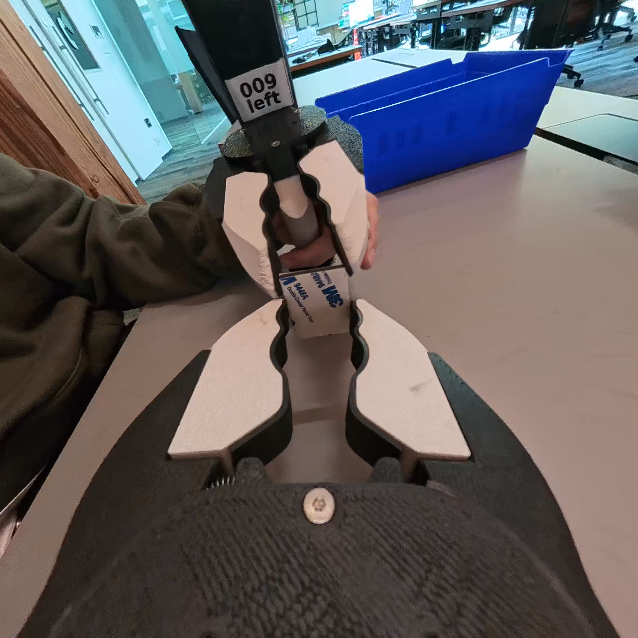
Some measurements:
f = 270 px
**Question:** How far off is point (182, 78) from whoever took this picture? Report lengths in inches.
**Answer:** Maybe 175.4 in.

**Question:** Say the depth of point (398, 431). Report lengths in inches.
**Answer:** Roughly 2.6 in from the viewpoint.

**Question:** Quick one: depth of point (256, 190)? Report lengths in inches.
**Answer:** Roughly 5.9 in.

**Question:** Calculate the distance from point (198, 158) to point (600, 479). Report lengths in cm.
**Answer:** Roughly 499.0 cm in a straight line.

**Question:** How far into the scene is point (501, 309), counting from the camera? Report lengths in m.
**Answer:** Close to 0.214 m.

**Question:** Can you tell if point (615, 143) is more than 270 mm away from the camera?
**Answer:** yes

